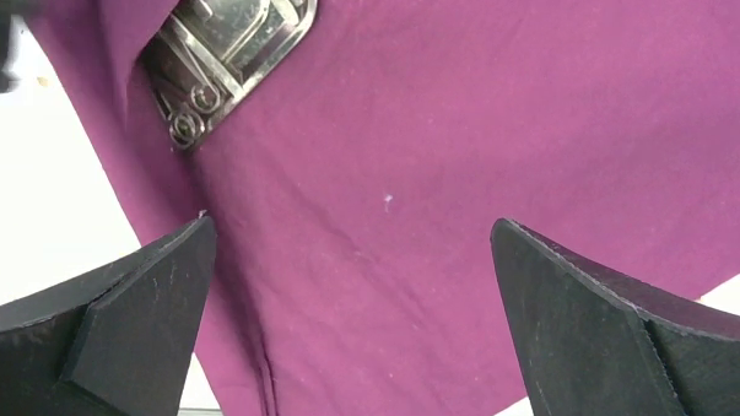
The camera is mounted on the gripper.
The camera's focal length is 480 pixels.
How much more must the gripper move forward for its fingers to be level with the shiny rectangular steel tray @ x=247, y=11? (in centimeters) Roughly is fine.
about 26cm
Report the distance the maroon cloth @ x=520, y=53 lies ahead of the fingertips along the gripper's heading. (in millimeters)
about 186mm
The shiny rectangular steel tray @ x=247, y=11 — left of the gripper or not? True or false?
true
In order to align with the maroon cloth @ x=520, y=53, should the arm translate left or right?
right
